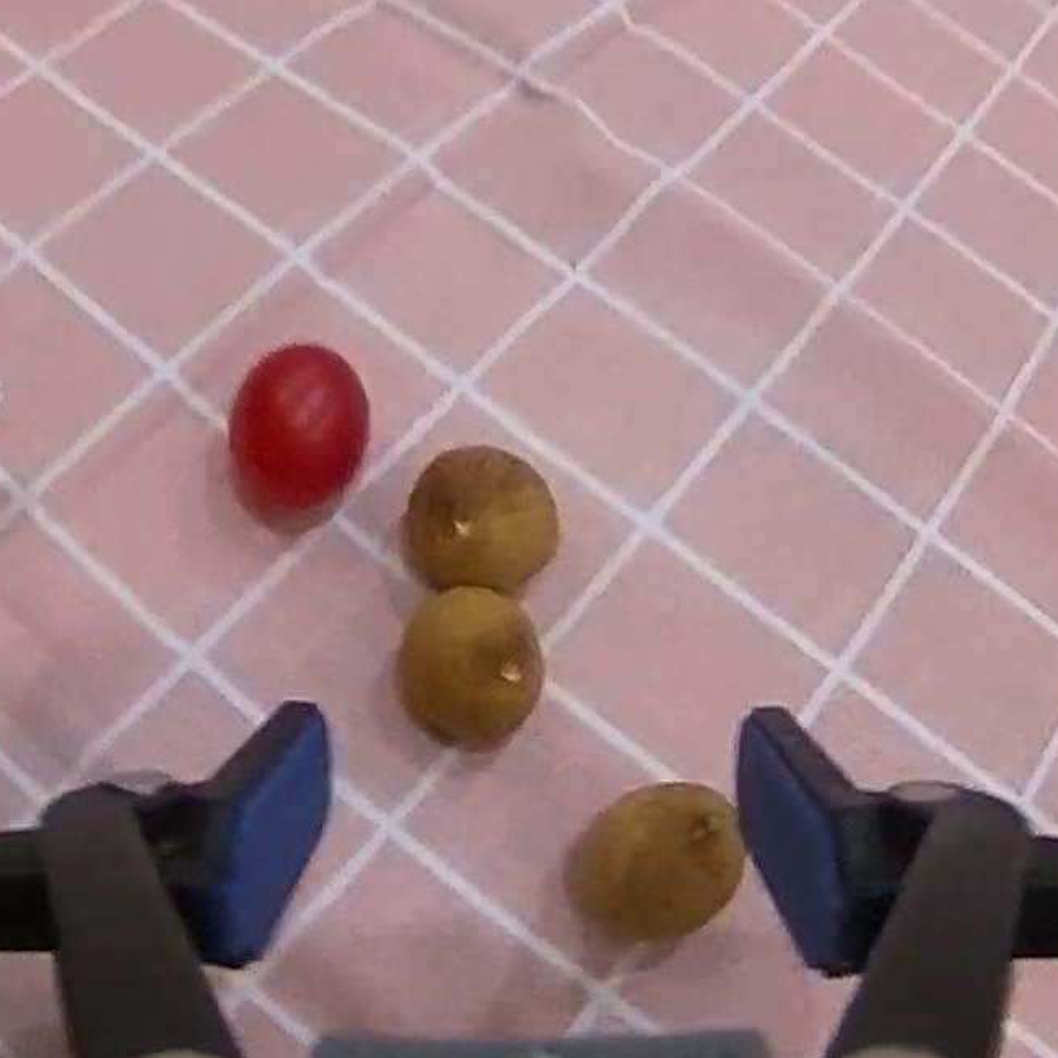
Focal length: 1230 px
Set the gripper width for the red tomato: how wide is it? (in cm)
2.5 cm
Calculate the distance from the pink checked cloth at [814, 41] to the red tomato at [298, 409]. (in cm)
18.8 cm
Need the closer of the red tomato and the pink checked cloth to the camera.
The red tomato
